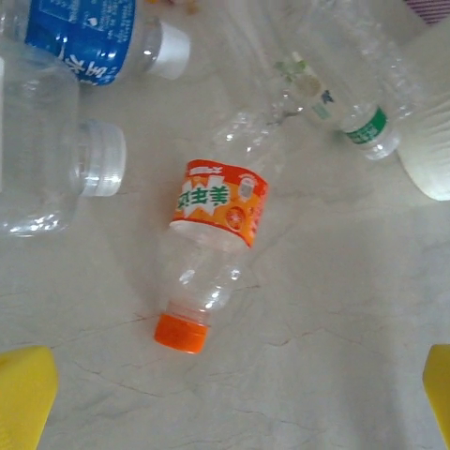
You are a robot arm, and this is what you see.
Does the left side of the frame lie nearer to the white-labelled bottle seen at <22, 158> than the right side does?
yes

Would cropping away the right half of the photo leave the white-labelled bottle seen at <22, 158> in it?
yes

